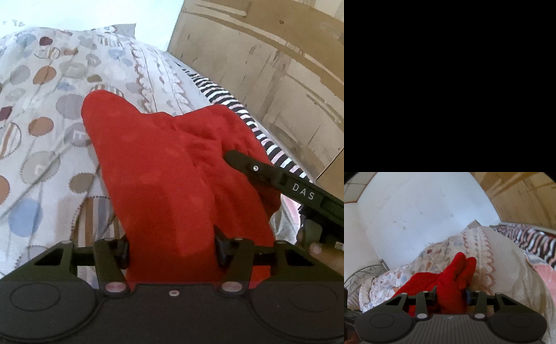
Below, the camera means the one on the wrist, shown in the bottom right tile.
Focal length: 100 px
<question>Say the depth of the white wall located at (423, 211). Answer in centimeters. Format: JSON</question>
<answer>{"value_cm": 132.9}</answer>
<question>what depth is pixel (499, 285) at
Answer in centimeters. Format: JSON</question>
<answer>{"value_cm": 20.3}</answer>
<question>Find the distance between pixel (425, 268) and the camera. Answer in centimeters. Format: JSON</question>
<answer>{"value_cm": 60.4}</answer>
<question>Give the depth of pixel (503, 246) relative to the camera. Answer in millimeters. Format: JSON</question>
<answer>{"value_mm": 360}</answer>
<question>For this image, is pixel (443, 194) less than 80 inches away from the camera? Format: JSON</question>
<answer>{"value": true}</answer>
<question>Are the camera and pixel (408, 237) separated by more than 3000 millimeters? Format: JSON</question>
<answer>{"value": false}</answer>
